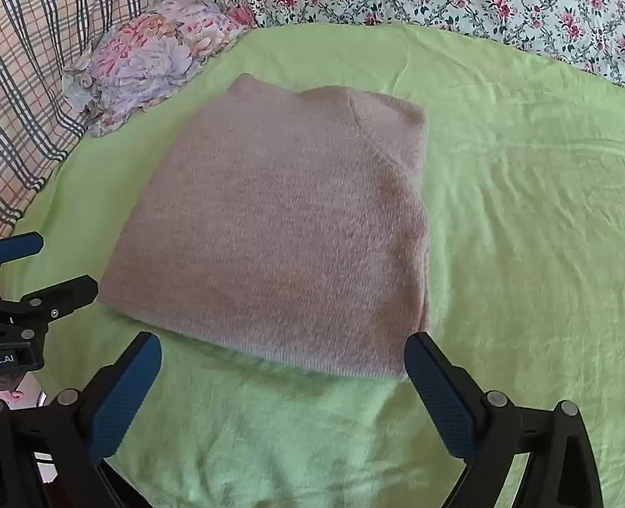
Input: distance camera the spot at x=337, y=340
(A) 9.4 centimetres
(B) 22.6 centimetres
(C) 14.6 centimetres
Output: (C) 14.6 centimetres
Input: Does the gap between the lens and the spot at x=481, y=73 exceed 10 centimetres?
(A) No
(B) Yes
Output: (B) Yes
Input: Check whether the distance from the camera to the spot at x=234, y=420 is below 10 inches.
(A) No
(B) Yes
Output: (B) Yes
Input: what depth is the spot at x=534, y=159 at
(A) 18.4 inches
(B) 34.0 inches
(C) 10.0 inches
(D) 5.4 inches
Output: (C) 10.0 inches
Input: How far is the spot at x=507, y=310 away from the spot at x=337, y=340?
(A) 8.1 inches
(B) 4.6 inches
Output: (B) 4.6 inches
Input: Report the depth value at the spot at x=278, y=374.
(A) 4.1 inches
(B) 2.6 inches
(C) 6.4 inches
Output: (C) 6.4 inches
